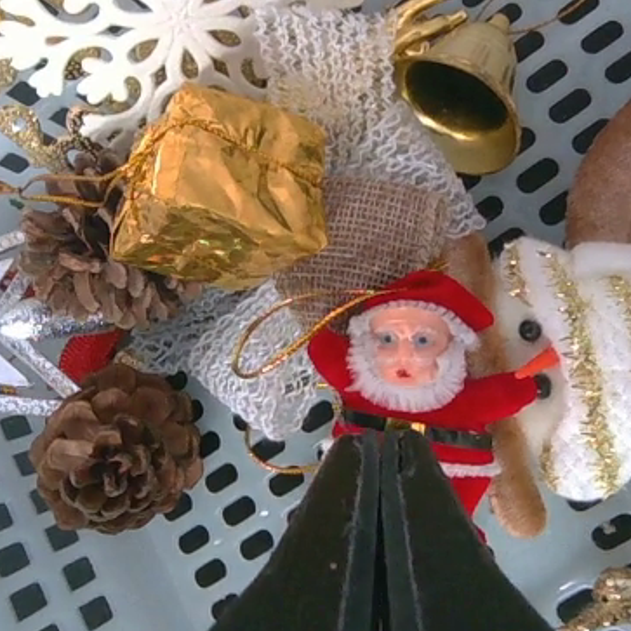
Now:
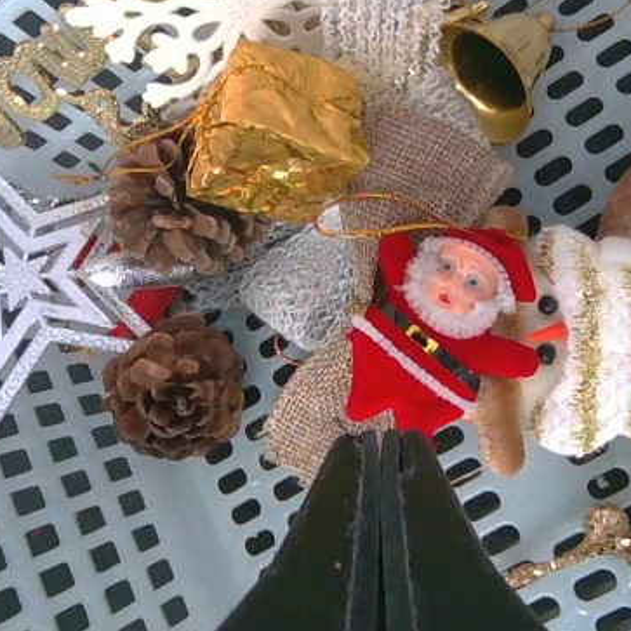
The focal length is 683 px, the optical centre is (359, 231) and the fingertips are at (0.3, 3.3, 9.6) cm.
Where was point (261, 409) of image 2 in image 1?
[223, 457]
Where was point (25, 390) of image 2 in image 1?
out of view
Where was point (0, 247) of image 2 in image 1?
out of view
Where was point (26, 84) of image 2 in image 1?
out of view
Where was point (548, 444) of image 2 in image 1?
[567, 491]
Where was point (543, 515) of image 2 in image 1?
[542, 570]
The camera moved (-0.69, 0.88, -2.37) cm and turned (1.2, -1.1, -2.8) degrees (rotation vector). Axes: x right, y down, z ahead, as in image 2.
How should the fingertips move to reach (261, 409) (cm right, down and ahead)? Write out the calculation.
In image 1: (223, 457)
Lens distortion: small
Corrected for the turn = (223, 457) rotated by (-1.2, 1.1, 2.8) degrees = (224, 465)
Shift in y = 465 - 409 = 56 px
Pixels from centre = 465 - 231 = 234 px
Depth = (focal length * move down - pixels from centre * move ahead) / shift = (683 * 0.88 - 234 * (-2.37)) / 56 = (601.04 - (-554.58)) / 56 = 1155.62 / 56 = 20.6 cm
Right of the camera = (x - centre x) * depth / focal length = (261 - 359) * 20.6 / 683 = -3.0 cm
Down from the camera = (y - centre y) * depth / focal length = (409 - 231) * 20.6 / 683 = 5.4 cm
From the fingertips = (right, down, depth) - fingertips = (-3.0, 5.4, 20.6) - (0.3, 3.3, 9.6) = (-3.3, 2.1, 11.0) cm
Is that point where the fingertips would close? no
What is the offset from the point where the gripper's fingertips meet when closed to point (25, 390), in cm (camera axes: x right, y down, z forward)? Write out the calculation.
In image 1: out of view, so can't triangulate
Estimated depth: about 19.0 cm
Right of the camera = (x - centre x) * depth / focal length = (25 - 359) * 19.0 / 683 = -9.3 cm
Down from the camera = (y - centre y) * depth / focal length = (390 - 231) * 19.0 / 683 = 4.4 cm
From the fingertips = (right, down, depth) - fingertips = (-9.3, 4.4, 19.0) - (0.3, 3.3, 9.6) = (-9.6, 1.1, 9.4) cm
Is that point where the fingertips would close? no
